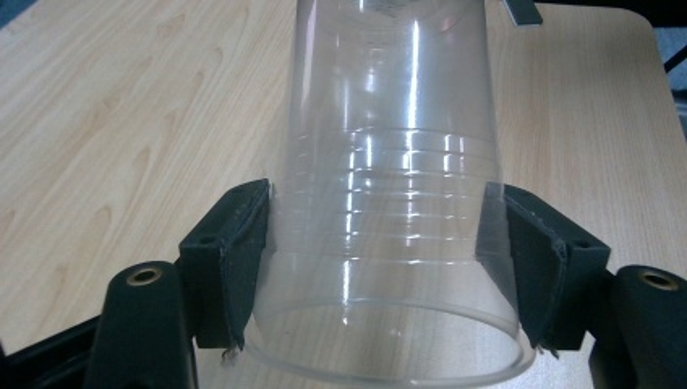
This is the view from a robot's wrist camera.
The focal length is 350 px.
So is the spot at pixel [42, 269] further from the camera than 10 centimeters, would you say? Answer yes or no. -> Yes
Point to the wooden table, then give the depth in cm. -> [122, 122], 26.9 centimeters
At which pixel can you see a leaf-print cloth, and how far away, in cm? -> Not in frame
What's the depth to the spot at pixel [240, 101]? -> 27.1 centimeters
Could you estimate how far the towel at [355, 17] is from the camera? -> Can't see any towel
